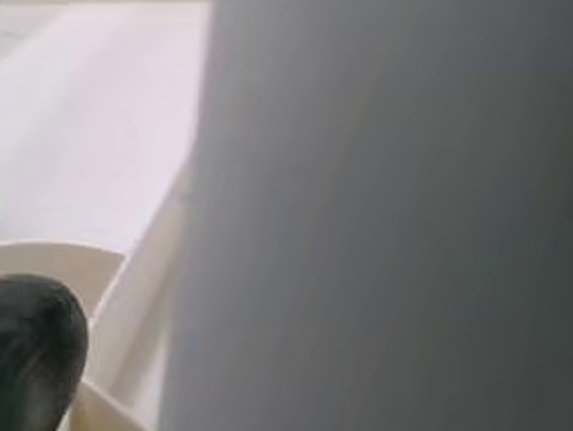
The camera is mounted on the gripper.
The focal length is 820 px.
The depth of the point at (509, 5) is 7.2 centimeters.
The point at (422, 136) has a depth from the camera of 9.1 centimeters.
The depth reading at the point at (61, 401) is 8.4 centimeters.
